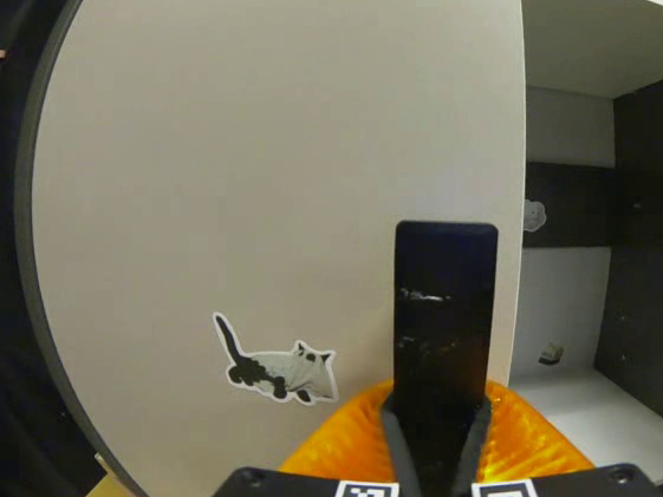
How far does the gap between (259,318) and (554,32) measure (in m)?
0.33

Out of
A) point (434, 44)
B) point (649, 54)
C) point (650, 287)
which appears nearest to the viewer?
point (434, 44)

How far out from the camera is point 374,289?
143mm

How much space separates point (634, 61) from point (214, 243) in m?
0.39

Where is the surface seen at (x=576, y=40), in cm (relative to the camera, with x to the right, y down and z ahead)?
(20.2, -20.7, 23.0)

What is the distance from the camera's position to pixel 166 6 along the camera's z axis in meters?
0.14

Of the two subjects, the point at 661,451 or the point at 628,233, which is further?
the point at 628,233

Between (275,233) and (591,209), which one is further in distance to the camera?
(591,209)

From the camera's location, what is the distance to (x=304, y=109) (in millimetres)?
136

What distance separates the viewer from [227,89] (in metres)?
0.14

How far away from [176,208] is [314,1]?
0.11 meters

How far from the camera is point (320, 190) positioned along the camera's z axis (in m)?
0.14

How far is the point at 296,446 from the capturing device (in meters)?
0.17

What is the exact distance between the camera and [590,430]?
300mm

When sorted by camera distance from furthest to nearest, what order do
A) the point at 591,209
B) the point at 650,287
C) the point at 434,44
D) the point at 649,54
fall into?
the point at 591,209, the point at 650,287, the point at 649,54, the point at 434,44

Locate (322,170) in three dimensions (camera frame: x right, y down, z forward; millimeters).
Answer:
(-4, -33, 139)

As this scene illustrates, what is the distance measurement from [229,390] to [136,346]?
5.4 cm

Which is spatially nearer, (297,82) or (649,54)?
(297,82)

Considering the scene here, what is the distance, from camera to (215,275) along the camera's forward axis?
0.15m

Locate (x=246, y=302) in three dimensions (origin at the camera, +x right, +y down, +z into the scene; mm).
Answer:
(-36, 25, 153)

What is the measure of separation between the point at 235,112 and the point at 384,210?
0.07 metres

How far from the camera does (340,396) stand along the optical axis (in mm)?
154

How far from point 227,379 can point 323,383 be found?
0.04m
